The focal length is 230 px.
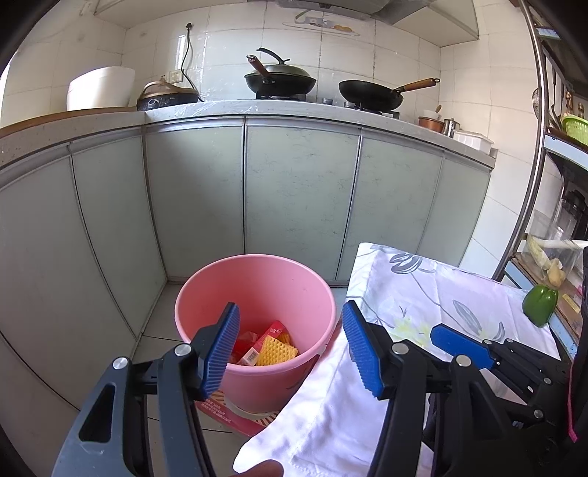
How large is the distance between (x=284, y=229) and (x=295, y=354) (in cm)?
58.7

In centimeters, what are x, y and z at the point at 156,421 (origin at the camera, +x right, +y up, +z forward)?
(-41.3, -52.3, 44.1)

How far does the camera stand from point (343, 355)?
23.3 cm

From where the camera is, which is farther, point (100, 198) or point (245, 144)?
point (245, 144)

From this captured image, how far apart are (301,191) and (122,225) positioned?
623 mm

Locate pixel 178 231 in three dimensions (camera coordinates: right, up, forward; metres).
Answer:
(-0.450, 0.071, 0.819)

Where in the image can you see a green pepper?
[539,305]

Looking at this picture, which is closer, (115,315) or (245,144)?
(115,315)

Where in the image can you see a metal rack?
(540, 146)

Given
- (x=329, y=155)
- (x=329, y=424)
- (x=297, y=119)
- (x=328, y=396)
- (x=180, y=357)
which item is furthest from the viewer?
(x=329, y=155)

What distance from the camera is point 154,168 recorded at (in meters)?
0.677

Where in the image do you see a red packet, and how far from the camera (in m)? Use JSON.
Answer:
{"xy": [263, 338], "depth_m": 0.383}

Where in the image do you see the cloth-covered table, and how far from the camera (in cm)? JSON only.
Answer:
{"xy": [423, 305], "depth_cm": 32.3}

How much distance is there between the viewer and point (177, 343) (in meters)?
0.703

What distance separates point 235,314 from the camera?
0.367 ft

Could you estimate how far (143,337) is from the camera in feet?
2.238

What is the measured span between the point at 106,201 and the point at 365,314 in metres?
0.687

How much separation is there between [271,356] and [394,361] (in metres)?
0.304

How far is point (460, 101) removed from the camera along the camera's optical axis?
85.5 centimetres

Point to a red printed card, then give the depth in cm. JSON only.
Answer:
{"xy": [234, 418], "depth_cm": 33.4}

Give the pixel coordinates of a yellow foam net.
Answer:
(276, 350)

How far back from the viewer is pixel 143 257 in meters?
0.714

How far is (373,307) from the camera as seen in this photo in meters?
0.313
